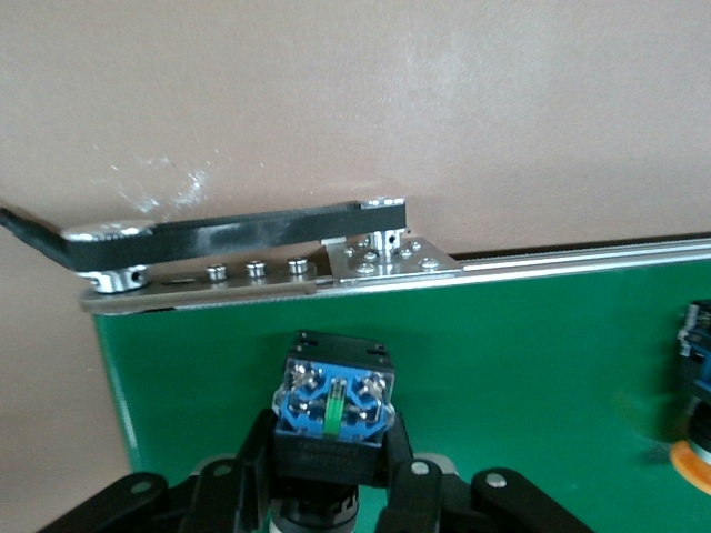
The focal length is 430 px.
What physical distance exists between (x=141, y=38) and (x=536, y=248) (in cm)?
21.5

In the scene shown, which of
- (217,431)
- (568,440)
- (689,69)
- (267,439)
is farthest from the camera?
(689,69)

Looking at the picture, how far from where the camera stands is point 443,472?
157mm

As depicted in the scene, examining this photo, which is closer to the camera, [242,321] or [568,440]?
[242,321]

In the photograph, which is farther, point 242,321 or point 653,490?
point 653,490

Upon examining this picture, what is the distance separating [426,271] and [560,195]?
4.47 inches

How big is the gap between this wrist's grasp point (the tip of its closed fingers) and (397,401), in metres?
0.028

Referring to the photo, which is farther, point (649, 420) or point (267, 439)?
point (649, 420)

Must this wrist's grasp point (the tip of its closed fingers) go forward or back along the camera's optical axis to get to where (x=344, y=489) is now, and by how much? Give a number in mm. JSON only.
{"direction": "back", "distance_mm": 28}

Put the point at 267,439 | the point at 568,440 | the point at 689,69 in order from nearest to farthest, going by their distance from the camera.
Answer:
the point at 267,439 < the point at 568,440 < the point at 689,69

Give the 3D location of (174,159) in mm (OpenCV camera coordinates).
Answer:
(-85, -52, 198)

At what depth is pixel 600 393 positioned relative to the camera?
0.180 meters

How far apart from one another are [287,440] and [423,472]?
0.042 meters

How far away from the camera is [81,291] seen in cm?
20.8

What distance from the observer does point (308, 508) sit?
13.1 centimetres

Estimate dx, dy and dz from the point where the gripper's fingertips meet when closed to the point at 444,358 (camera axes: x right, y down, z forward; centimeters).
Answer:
(4.3, -2.9, 0.1)

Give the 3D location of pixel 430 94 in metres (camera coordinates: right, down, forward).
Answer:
(0.034, -0.084, 0.205)

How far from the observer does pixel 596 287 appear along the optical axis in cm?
16.6

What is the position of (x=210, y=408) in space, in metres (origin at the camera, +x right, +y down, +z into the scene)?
(-0.055, 0.051, 0.160)

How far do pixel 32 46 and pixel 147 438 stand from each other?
0.168 meters

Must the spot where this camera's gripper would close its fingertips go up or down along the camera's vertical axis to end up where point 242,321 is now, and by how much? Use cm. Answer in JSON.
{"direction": "up", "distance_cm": 4.5}

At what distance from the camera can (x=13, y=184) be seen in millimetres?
192

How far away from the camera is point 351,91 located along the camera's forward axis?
20.0cm

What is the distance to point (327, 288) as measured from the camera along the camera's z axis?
6.10 inches

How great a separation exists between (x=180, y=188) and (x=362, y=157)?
88 mm

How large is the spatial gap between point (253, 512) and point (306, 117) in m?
0.161

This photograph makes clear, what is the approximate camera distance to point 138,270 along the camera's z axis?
14.7cm
